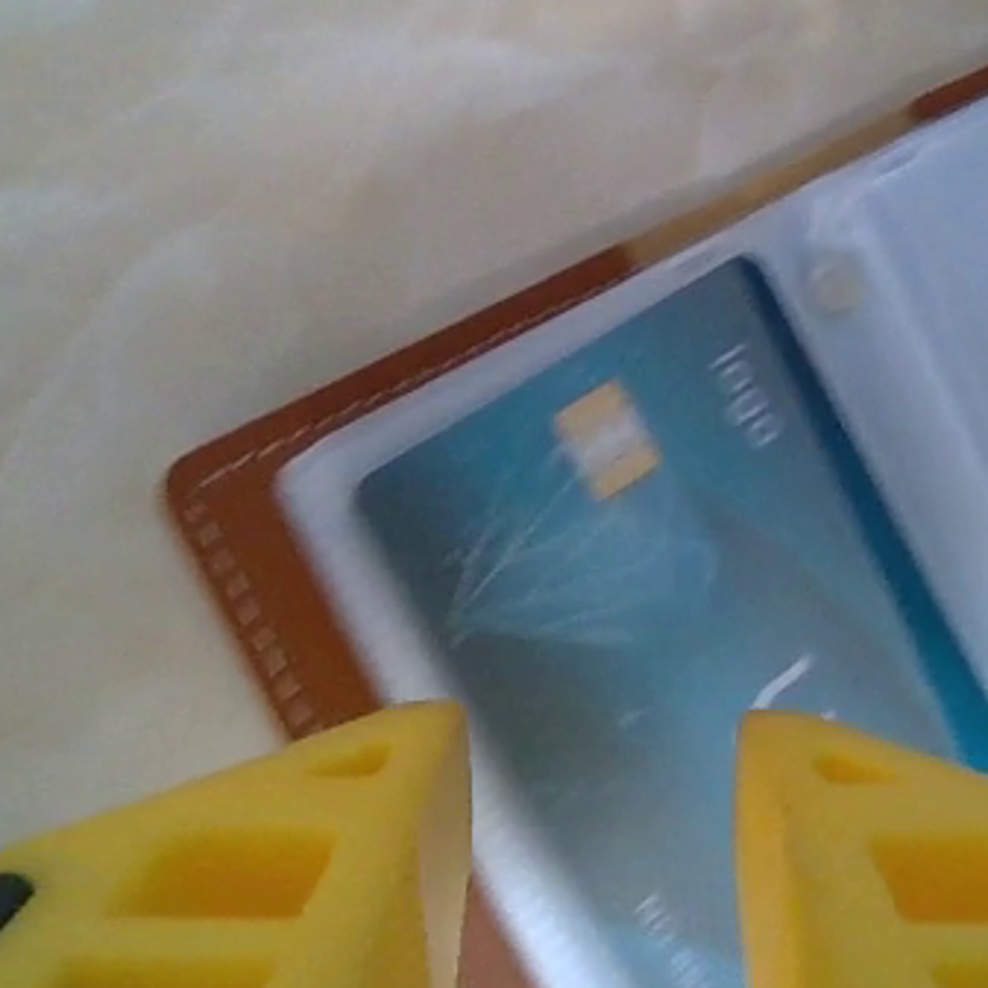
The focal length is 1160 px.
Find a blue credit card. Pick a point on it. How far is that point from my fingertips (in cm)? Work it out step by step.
Where the fingertips would meet: pixel (603, 764), depth ≈ 9.4 cm
Blue credit card: pixel (649, 546), depth ≈ 12.7 cm
Ahead = object depth − fingertip depth = 12.7 − 9.4 = 3.3 cm
Right of the fingertips ≈ 0.5 cm
Down from the fingertips ≈ -1.2 cm
Straight-line distance = √(ahead² + right² + down²) = √(3.3² + 0.5² + (-1.2)²) = 3.5 cm
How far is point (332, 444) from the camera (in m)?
0.120
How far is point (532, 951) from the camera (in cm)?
12.0
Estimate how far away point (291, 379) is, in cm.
12.7
